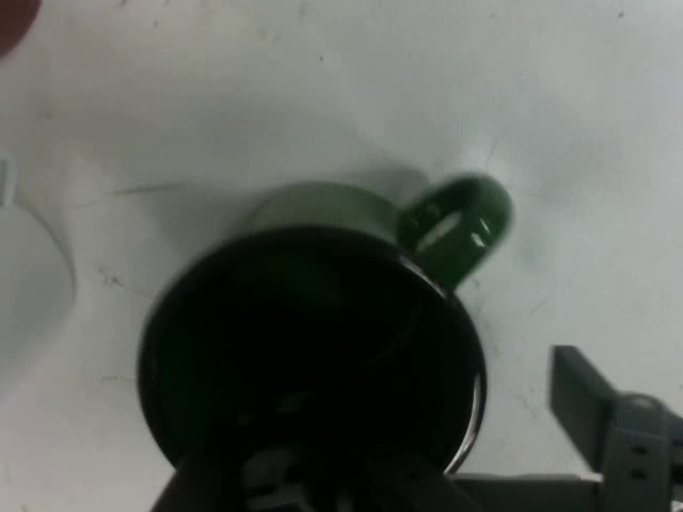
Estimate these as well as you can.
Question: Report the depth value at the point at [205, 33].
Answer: ~0.210 metres

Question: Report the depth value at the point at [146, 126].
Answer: ~0.221 metres

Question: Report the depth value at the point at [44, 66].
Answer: ~0.216 metres

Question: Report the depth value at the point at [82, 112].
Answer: ~0.220 metres

